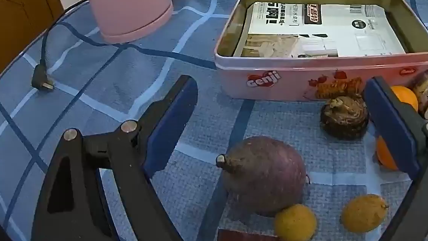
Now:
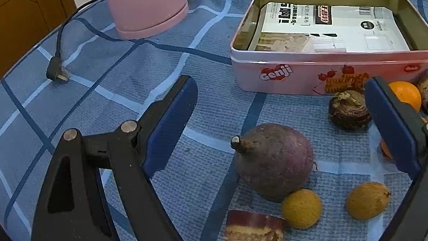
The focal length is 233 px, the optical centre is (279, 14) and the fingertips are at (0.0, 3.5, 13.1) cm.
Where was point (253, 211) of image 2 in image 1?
[244, 231]
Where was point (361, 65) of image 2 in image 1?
[353, 70]
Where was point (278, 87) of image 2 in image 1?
[267, 94]
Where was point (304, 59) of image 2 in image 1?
[293, 64]
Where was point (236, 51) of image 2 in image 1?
[221, 58]
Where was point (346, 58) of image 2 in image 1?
[338, 63]
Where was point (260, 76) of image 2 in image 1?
[247, 83]
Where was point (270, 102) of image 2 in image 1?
[258, 110]
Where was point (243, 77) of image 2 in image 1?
[229, 84]
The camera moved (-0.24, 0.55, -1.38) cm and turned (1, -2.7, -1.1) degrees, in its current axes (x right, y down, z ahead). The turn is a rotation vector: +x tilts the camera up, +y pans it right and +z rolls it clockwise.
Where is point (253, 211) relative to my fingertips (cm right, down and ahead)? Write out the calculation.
Match in image 1: (244, 231)
Lens distortion: too large to triangulate
Depth by eye ≈ 11.1 cm
Right of the camera ≈ -1.7 cm
Down from the camera ≈ 12.9 cm
Offset = (right, down, depth) - fingertips = (-1.7, 12.9, 11.1) - (0.0, 3.5, 13.1) = (-1.7, 9.4, -2.0) cm
Would closing now pinch that exact spot? no
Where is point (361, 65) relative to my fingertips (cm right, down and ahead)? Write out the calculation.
Match in image 1: (353, 70)
Lens distortion: small
Corrected for the turn = (353, 70) rotated by (-1, 2.7, 1.1) degrees = (364, 77)
Parallax in y = 77 - 65 = 12 px
Pixels from centre = 77 - 14 = 63 px
Depth = (focal length × move down - pixels from centre × move ahead) / parallax = (233 × 0.55 - 63 × (-1.38)) / 12 = (128.15 - (-86.94)) / 12 = 215.09 / 12 = 17.9 cm
Right of the camera ≈ 6.7 cm
Down from the camera ≈ 4.2 cm
Offset = (right, down, depth) - fingertips = (6.7, 4.2, 17.9) - (0.0, 3.5, 13.1) = (6.7, 0.7, 4.8) cm
Would closing now pinch that exact spot? no
